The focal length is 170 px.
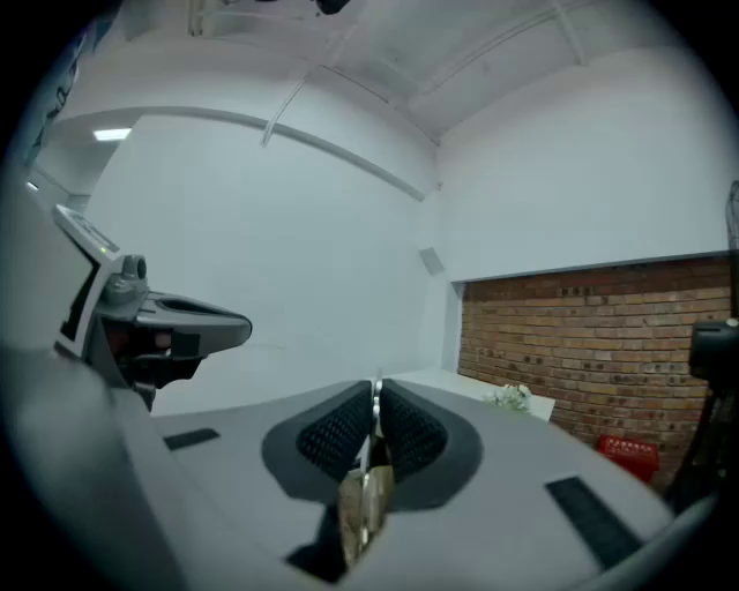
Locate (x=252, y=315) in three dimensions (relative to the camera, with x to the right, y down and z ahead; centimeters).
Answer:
(-58.1, 10.4, 74.3)

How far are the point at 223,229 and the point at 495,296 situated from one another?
171.5 centimetres

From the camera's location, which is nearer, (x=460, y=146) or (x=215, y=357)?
(x=215, y=357)

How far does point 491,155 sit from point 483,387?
5.523ft

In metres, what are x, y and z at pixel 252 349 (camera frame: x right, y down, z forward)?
(-0.582, 0.267, 0.727)

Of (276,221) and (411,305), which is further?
(411,305)

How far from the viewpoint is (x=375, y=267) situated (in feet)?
3.71

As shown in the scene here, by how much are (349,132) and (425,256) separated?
1121mm

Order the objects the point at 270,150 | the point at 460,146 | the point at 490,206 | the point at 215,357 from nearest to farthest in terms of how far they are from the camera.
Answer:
the point at 215,357 < the point at 270,150 < the point at 490,206 < the point at 460,146

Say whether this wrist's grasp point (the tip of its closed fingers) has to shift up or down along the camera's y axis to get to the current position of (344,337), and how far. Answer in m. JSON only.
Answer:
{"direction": "down", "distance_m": 0.198}

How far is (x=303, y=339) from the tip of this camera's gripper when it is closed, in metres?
0.85

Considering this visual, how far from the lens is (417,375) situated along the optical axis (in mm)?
1048

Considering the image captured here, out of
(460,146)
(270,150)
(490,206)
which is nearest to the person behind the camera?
(270,150)

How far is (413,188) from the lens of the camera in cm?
129.4

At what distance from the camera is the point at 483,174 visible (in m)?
1.08

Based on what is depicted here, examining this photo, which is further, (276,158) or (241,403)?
(276,158)

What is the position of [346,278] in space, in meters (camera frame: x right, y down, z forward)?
(-0.151, -0.091, 1.019)

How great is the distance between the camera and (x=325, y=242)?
3.154 ft

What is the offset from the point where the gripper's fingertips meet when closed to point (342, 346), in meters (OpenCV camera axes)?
(-0.166, 0.251, 0.864)

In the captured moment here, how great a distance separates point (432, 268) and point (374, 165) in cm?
90.4

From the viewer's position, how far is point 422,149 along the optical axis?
1422mm

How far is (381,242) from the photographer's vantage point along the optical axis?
116.8cm

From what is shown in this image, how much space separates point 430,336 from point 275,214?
1.33 metres

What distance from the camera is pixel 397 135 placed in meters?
1.27

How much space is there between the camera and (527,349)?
85.4 centimetres

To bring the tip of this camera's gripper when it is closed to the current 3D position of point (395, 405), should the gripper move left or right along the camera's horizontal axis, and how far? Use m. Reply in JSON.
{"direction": "right", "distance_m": 0.019}

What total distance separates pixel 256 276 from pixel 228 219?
0.34 m
